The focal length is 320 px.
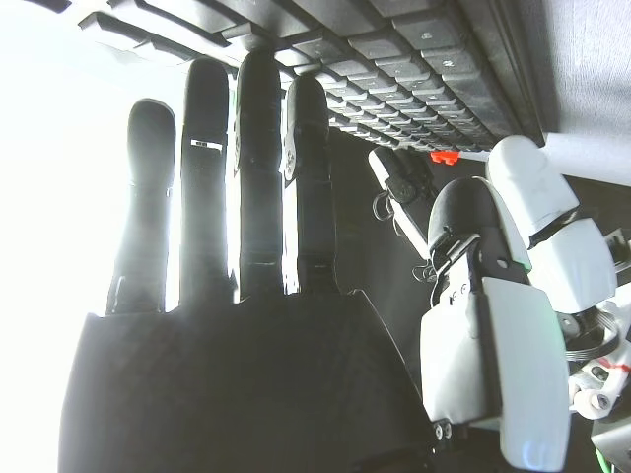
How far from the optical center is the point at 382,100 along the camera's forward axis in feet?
0.601

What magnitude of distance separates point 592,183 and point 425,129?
490 mm

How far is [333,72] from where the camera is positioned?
14.9 centimetres

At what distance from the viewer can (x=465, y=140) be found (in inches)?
10.42

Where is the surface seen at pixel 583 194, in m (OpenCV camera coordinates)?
(0.482, -0.108, 0.545)

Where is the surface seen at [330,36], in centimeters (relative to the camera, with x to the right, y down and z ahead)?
(0.5, -8.1, 11.4)

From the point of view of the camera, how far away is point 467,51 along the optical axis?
114 mm

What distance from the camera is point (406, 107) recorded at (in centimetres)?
19.2

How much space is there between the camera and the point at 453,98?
0.166 m

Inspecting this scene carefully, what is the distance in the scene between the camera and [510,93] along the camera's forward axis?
0.160 meters

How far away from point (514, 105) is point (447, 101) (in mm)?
44

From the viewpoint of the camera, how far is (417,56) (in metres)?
0.124

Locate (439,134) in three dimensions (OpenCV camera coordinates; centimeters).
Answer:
(9.9, -9.7, 25.3)

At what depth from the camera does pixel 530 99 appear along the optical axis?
17.1cm
